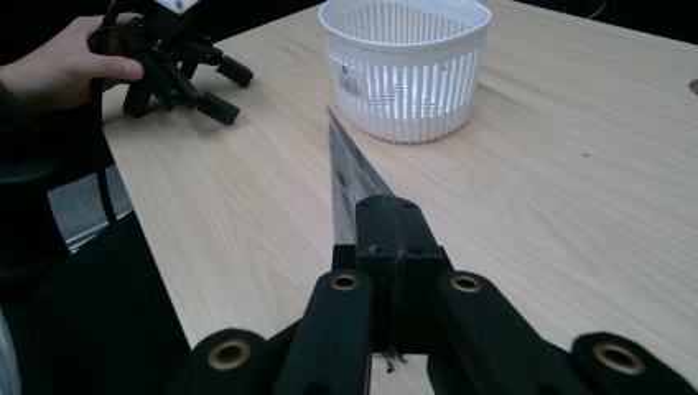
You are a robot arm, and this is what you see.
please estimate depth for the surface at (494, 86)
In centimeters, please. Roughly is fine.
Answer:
Its depth is about 40 cm.
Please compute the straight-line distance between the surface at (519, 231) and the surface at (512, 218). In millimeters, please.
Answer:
Around 13 mm, point to point.
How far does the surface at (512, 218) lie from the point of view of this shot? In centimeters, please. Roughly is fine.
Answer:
I'd estimate 27 cm.
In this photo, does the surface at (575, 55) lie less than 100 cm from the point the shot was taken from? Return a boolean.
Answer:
true
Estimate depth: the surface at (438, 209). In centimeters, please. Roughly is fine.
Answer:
About 28 cm from the camera.
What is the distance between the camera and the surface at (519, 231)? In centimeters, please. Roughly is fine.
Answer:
The camera is 26 cm from the surface at (519, 231).
